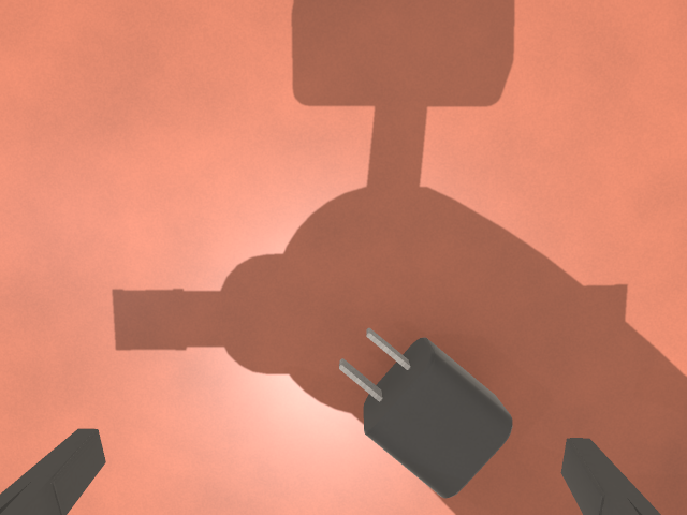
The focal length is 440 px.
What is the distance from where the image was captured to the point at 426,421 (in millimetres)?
121

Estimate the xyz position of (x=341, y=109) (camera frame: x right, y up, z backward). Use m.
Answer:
(-0.001, 0.047, -0.142)

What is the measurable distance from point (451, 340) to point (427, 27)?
10.0cm

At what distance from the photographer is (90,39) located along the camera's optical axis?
0.468ft

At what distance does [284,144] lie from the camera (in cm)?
14.3

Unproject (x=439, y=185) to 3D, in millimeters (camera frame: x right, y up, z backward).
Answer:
(31, 23, -143)

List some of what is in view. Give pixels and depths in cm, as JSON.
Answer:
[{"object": "charger", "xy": [432, 415], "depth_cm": 12.1}]

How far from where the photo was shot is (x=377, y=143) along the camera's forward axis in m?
0.142

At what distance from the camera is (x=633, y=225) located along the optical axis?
0.141 metres

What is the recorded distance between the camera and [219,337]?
0.491 ft

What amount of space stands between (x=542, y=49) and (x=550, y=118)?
21 millimetres

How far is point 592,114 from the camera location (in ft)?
0.455

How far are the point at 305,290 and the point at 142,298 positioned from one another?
0.055 meters

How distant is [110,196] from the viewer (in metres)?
0.147

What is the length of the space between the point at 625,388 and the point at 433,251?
7.8 cm
